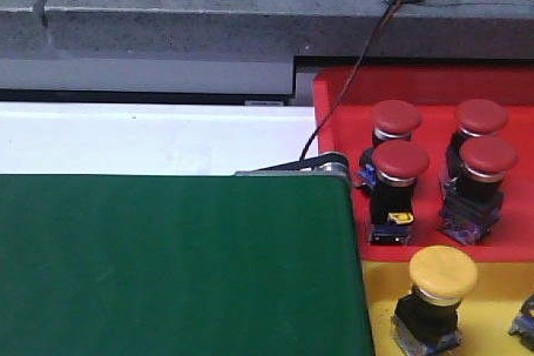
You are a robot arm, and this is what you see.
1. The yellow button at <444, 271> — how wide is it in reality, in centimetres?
3.6
